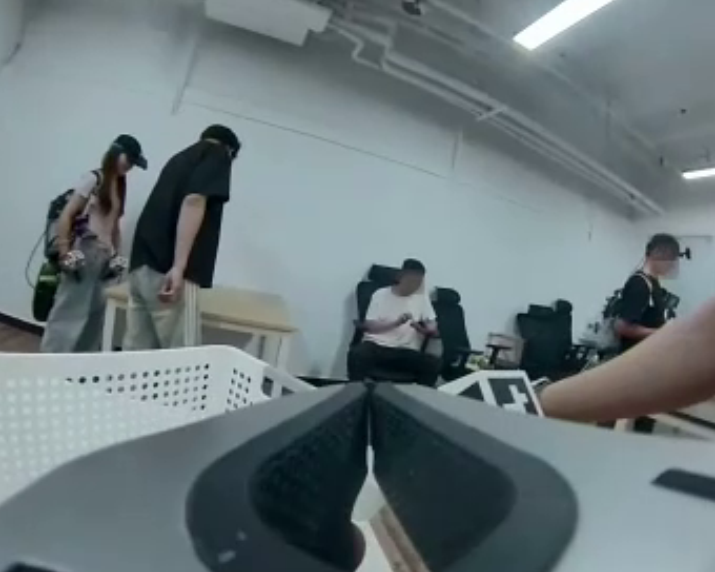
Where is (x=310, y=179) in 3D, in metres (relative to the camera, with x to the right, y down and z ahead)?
(-0.402, -0.888, 2.549)

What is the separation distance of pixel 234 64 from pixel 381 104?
137.9 cm

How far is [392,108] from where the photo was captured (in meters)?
2.68

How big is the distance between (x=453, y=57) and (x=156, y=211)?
3.00 m

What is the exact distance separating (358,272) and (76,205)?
6.993ft

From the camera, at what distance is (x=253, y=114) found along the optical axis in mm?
2313

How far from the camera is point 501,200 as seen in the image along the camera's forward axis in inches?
125.47

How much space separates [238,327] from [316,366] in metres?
1.31

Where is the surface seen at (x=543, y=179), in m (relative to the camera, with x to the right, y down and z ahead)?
(2.269, -1.227, 3.375)

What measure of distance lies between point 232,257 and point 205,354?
2.18 metres

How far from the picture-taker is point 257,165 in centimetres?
239.3

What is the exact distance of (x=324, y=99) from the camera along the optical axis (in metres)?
2.48

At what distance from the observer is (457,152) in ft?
9.68

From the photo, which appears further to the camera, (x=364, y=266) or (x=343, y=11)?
(x=364, y=266)

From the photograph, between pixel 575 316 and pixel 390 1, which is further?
pixel 575 316

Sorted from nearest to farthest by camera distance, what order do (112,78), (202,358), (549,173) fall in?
(202,358) < (112,78) < (549,173)

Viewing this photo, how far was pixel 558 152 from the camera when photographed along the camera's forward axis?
2.91 m

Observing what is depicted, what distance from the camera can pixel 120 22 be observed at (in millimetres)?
1753

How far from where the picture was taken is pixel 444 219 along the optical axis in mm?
2991

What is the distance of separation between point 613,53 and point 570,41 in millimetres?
481

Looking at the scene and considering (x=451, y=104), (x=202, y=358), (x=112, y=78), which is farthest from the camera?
(x=451, y=104)

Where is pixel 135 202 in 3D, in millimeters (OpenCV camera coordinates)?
(-1737, -596, 2126)
